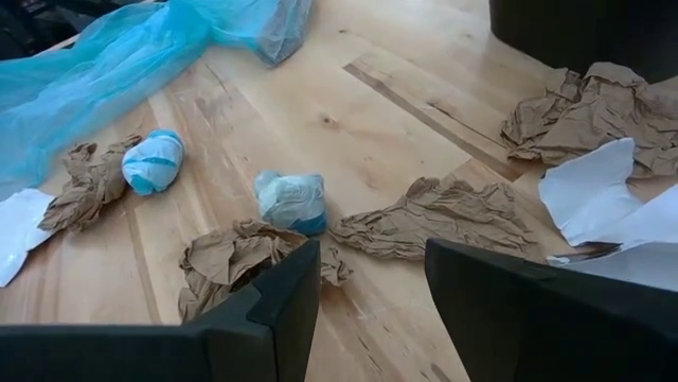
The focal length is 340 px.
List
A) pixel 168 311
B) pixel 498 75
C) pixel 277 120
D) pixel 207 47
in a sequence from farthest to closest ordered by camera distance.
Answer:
pixel 207 47, pixel 277 120, pixel 498 75, pixel 168 311

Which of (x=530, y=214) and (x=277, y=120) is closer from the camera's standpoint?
(x=530, y=214)

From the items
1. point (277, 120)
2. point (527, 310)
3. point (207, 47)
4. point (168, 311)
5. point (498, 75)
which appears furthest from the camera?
point (207, 47)

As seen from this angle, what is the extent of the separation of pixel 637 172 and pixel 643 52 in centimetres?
8.3

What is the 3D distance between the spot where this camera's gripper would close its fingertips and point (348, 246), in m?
0.102

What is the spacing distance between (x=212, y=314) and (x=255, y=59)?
0.375m

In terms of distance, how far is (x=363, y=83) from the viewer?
0.309 metres

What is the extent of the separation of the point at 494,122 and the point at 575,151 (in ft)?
0.197

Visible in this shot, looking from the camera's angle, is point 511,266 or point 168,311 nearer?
point 511,266

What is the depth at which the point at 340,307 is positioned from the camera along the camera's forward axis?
18.8cm

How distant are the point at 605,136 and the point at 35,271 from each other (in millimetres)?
405

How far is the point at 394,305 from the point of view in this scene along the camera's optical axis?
0.182m

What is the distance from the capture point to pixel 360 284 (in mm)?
193

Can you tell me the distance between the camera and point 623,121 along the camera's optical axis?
19.1 centimetres

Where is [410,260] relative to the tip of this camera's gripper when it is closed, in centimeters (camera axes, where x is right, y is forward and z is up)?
(2.9, 8.5, -2.0)

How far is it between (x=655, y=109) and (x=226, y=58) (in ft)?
1.298

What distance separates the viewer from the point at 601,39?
215 mm

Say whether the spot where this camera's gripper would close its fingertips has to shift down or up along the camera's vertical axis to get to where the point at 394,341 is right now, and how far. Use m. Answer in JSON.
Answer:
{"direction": "down", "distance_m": 0.055}

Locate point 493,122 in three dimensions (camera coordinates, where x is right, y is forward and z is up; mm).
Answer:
(108, 241, 50)

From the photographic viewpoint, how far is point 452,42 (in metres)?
0.311

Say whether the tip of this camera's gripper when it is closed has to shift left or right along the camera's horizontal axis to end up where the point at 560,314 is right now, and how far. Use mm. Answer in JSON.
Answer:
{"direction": "right", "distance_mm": 24}

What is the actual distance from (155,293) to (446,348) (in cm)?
18.4

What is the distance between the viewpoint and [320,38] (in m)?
0.377

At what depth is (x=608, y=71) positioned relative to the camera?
20.6 cm

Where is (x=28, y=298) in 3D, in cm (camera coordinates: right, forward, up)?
(-23.0, 25.0, -7.7)

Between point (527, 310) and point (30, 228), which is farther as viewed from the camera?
point (30, 228)

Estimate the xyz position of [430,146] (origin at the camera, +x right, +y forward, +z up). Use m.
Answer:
(0.063, 0.242, 0.033)
